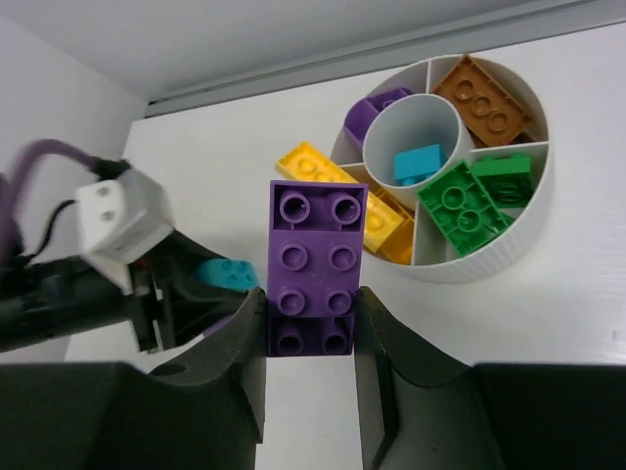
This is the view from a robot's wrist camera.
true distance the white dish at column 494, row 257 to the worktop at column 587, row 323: 0.090 m
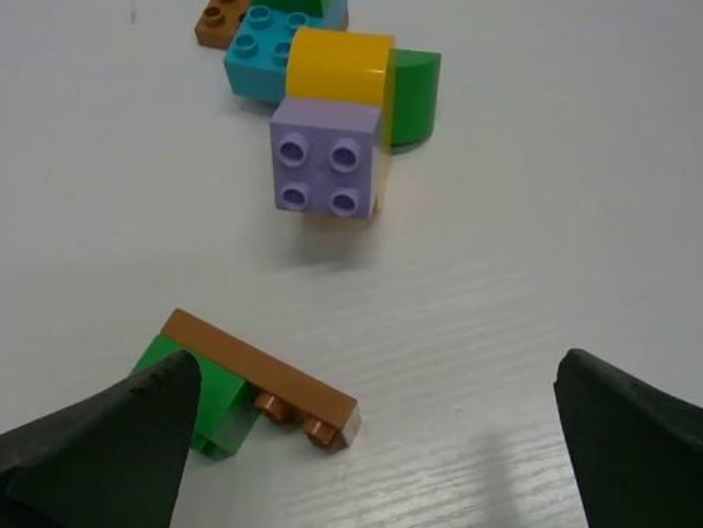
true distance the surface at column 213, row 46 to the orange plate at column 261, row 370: 0.170 m
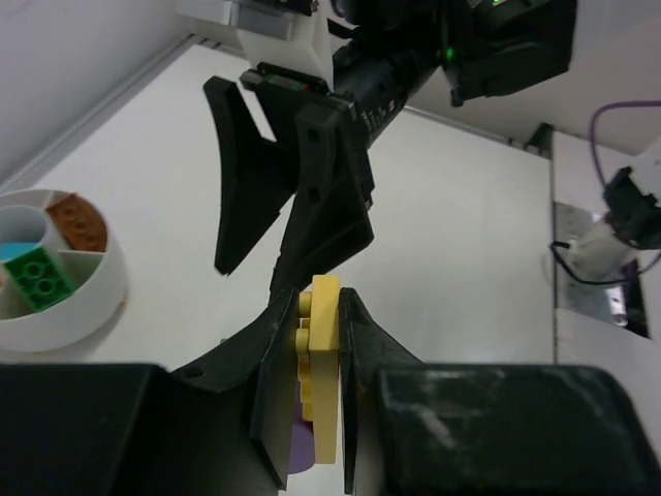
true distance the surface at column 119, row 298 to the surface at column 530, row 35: 0.427 m
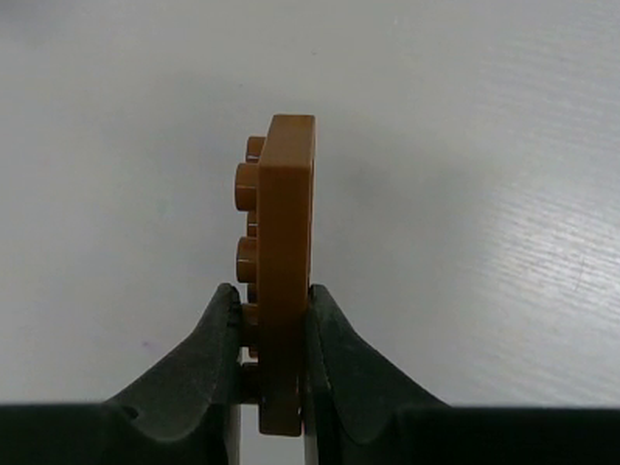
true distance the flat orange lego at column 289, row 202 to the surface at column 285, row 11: 0.191 m
